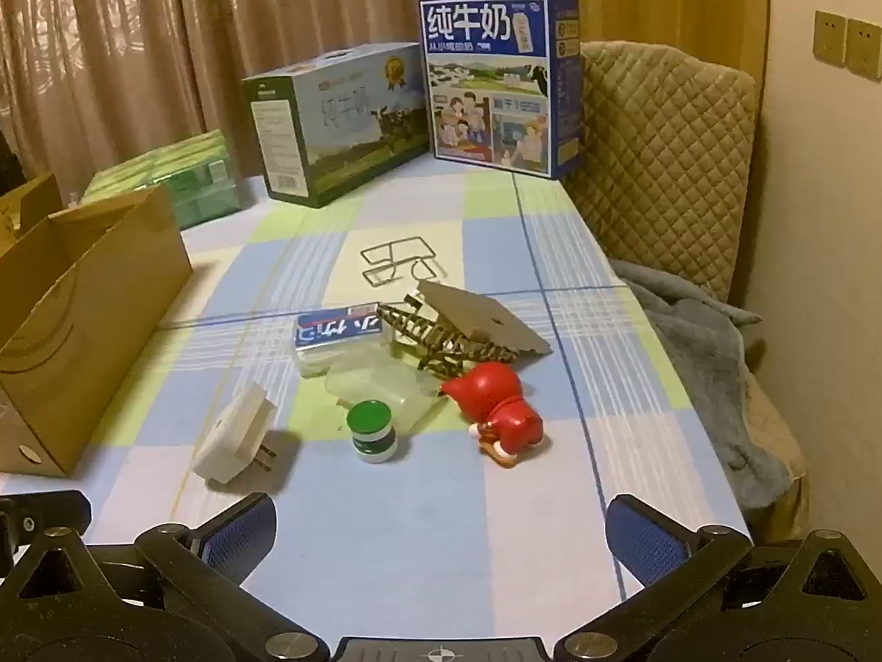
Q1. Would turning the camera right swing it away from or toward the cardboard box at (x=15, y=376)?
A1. Away from.

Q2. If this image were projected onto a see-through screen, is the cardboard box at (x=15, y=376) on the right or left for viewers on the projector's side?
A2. Left.

